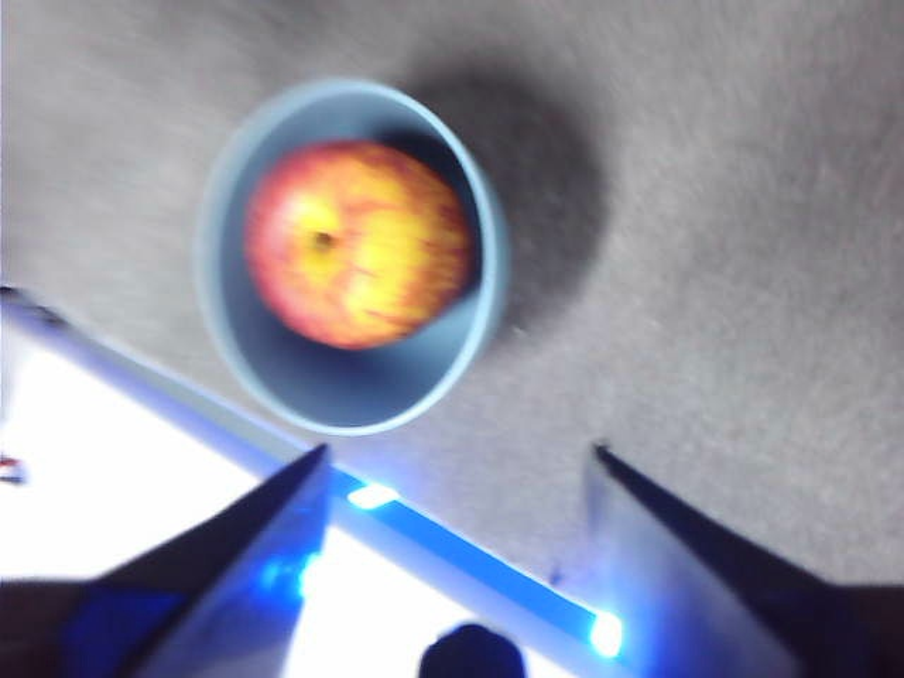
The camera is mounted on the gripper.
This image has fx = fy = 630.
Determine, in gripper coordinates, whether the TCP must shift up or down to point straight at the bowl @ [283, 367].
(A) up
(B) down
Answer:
B
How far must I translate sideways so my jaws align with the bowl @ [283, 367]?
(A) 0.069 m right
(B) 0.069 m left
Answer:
B
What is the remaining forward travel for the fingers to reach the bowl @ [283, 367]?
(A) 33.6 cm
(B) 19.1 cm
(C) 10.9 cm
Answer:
C
